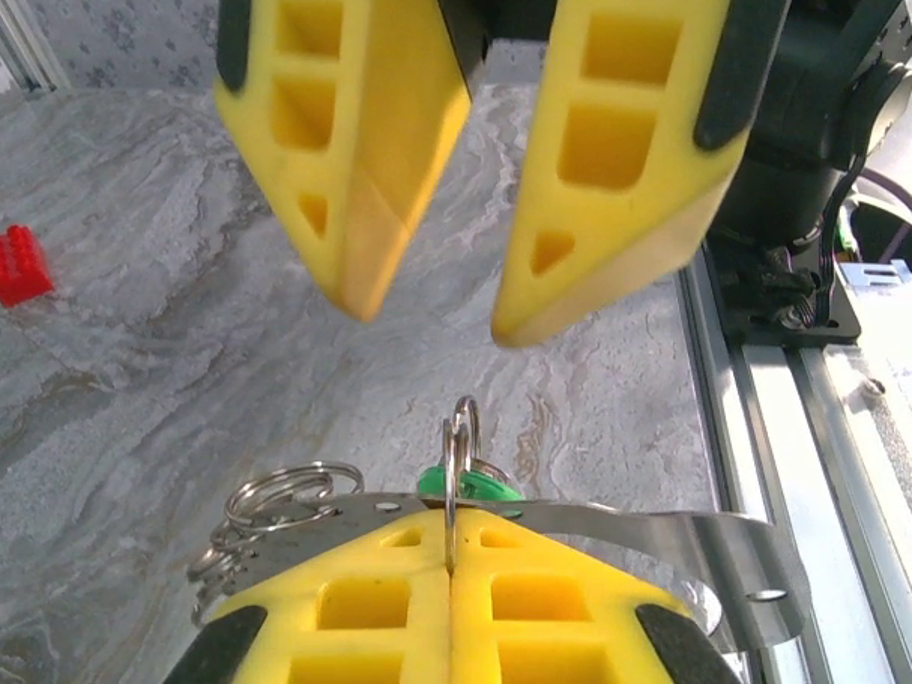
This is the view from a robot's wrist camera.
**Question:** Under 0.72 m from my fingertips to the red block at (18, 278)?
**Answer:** yep

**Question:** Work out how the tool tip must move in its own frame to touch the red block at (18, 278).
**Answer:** left 0.287 m, down 0.070 m and forward 0.295 m

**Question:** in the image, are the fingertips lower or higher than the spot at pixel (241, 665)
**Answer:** higher

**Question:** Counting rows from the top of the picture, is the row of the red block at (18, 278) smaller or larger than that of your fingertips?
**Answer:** smaller

